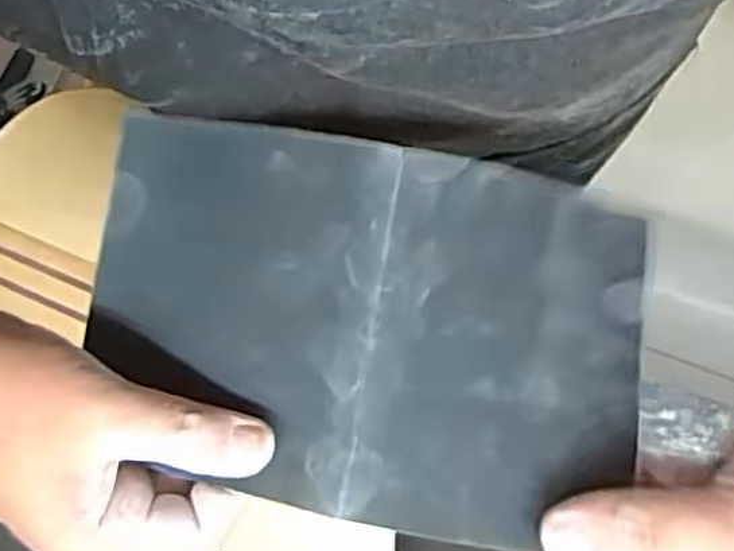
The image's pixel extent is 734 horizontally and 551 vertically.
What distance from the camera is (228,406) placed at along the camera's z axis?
0.32 m

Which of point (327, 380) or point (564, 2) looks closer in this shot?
point (564, 2)

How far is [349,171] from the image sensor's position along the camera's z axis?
326 millimetres

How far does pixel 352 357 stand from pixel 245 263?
0.181ft

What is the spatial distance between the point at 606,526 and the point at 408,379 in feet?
0.28

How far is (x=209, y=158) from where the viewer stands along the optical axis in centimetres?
33.0

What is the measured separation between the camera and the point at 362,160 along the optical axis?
327 millimetres

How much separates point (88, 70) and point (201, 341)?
117 mm

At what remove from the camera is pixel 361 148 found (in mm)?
327

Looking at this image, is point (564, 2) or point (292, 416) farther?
point (292, 416)

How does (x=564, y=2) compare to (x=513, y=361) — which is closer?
(x=564, y=2)

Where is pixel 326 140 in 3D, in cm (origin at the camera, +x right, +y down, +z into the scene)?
(-1.7, -5.3, 32.7)

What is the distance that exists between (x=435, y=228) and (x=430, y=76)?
0.06 m

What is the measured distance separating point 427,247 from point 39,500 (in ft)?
0.55

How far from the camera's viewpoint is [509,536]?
32.9 centimetres

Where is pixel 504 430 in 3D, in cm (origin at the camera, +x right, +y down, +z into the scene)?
(4.8, 5.7, 33.3)

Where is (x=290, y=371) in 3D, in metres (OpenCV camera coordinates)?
(-0.031, 0.036, 0.320)

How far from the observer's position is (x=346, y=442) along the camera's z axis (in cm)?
31.5

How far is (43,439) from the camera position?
0.915 feet

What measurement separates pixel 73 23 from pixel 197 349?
13.5cm

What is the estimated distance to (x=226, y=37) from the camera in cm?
30.2
